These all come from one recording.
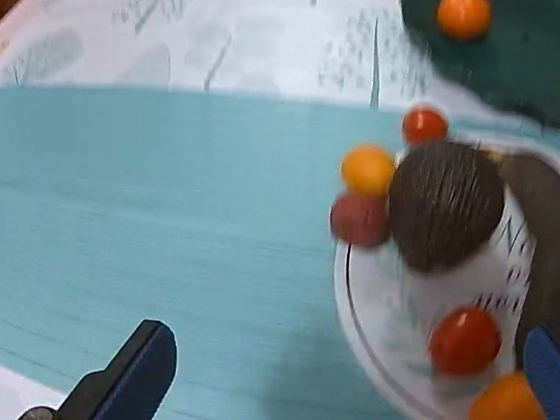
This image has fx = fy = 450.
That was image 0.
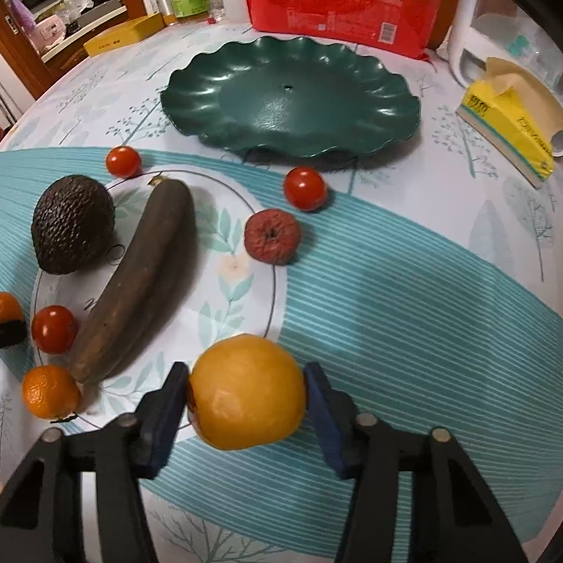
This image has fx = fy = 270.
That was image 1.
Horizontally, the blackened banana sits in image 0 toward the right.
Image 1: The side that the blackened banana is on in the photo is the left.
